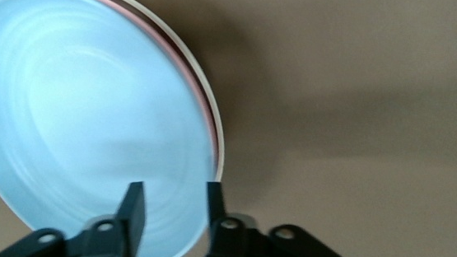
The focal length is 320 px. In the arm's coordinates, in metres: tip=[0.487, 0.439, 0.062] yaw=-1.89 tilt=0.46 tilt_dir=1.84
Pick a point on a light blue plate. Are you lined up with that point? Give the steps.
Light blue plate: pixel (76, 109)
Spot straight below the gripper: (198, 162)
Offset right in the image: about -0.090 m
Offset up in the image: about 0.020 m
Image right, in the arm's axes = (cos(yaw), sin(yaw)) = (cos(-1.89), sin(-1.89)) = (-0.314, -0.949)
Image up, in the arm's axes = (-sin(yaw), cos(yaw)) = (0.949, -0.314)
Move = offset right * image right + offset up * image up = -0.090 * (-0.314, -0.949) + 0.020 * (0.949, -0.314) = (0.047, 0.079) m
Target = tip + move = (0.487, 0.439) + (0.047, 0.079) = (0.534, 0.518) m
Distance to move = sqrt(0.047^2 + 0.079^2) = 0.092 m
Lined up (within 0.02 m)? 0.092 >= 0.02, so no
